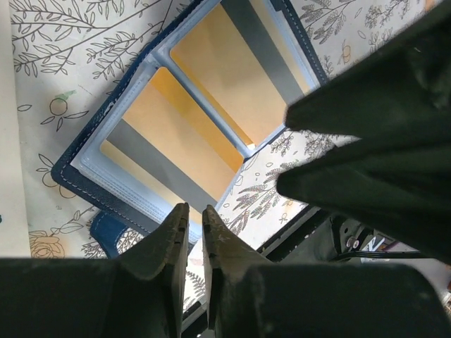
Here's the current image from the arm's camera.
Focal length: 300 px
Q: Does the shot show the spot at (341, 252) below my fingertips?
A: Yes.
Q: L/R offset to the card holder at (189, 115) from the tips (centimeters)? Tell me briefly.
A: 0.3 cm left or so.
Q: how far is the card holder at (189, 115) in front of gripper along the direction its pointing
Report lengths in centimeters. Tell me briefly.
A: Around 5.0 cm to go.
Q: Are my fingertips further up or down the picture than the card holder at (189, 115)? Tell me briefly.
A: In the picture, the fingertips appear further down.
